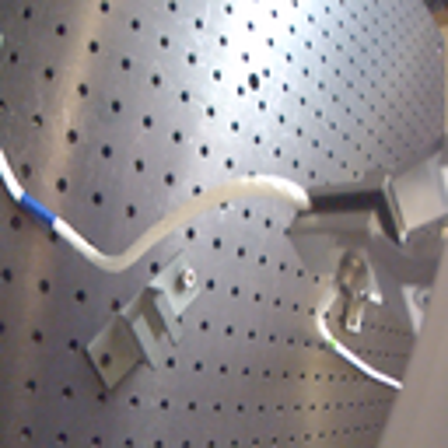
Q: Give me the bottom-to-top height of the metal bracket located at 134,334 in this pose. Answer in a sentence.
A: In this pose, the height of the metal bracket located at 134,334 is 29 mm.
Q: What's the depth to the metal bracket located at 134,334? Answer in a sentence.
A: The camera depth at the metal bracket located at 134,334 is 224 mm.
